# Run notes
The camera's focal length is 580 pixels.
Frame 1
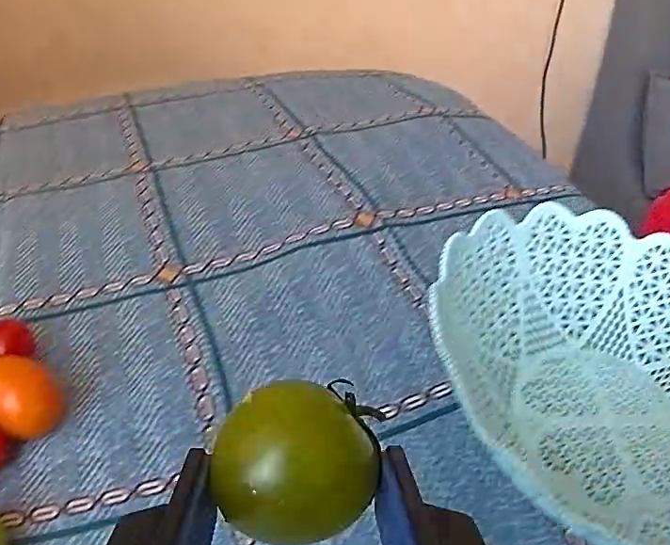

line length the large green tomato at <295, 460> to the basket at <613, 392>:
23cm
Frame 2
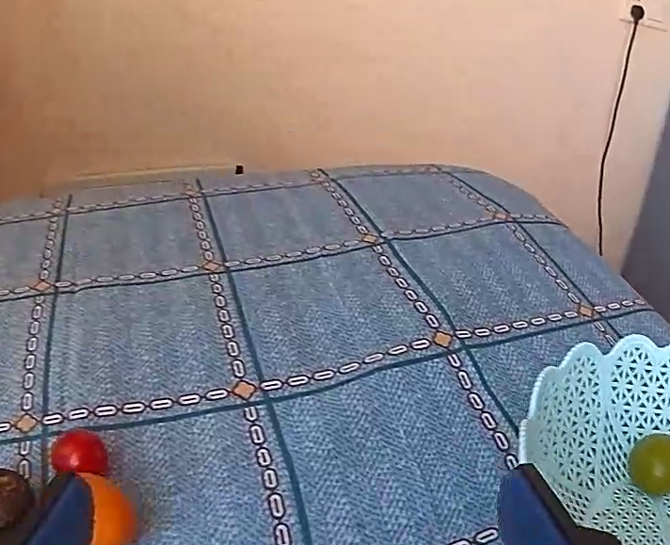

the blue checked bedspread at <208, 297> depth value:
38cm
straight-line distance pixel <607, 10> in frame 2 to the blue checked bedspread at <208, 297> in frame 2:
125cm
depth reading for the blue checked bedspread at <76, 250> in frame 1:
33cm
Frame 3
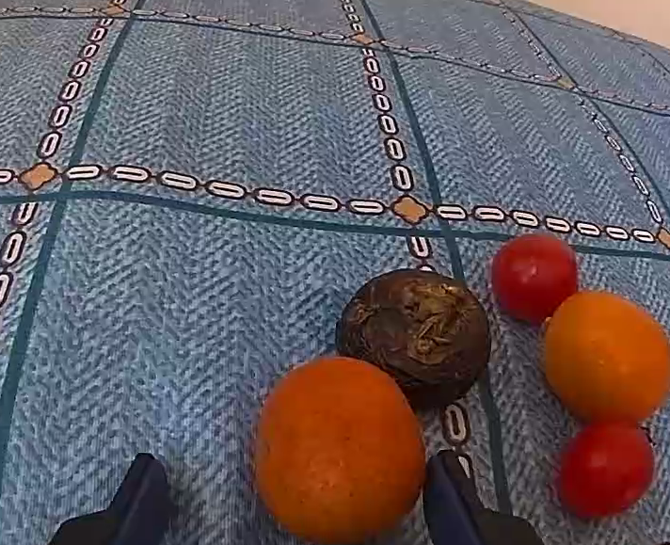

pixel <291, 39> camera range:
27cm
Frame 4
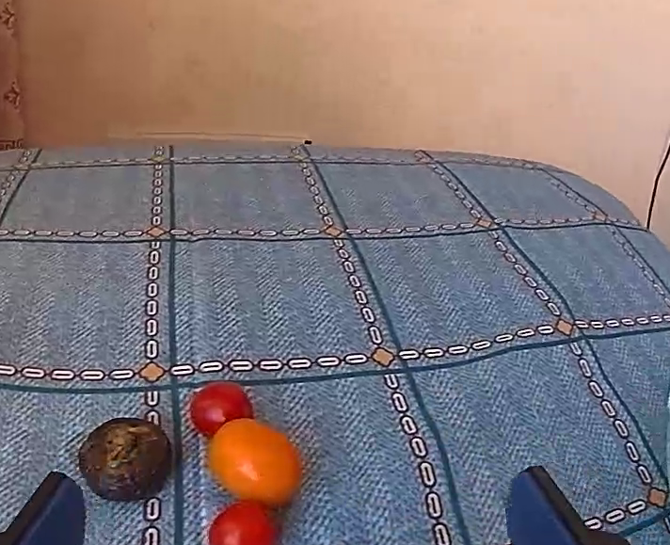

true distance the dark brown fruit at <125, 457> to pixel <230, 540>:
6cm
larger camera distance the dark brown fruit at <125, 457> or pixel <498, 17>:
pixel <498, 17>
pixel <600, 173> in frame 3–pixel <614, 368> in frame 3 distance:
14cm
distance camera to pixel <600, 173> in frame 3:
25cm
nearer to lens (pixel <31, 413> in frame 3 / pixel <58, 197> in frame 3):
pixel <31, 413> in frame 3
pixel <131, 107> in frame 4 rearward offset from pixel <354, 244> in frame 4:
65cm
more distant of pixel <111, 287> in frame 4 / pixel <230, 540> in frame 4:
pixel <111, 287> in frame 4
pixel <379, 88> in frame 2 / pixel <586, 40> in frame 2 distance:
53cm
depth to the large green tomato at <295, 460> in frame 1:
10cm
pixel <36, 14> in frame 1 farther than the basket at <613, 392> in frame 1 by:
64cm
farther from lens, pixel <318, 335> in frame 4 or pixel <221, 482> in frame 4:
pixel <318, 335> in frame 4
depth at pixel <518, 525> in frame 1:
22cm
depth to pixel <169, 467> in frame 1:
23cm
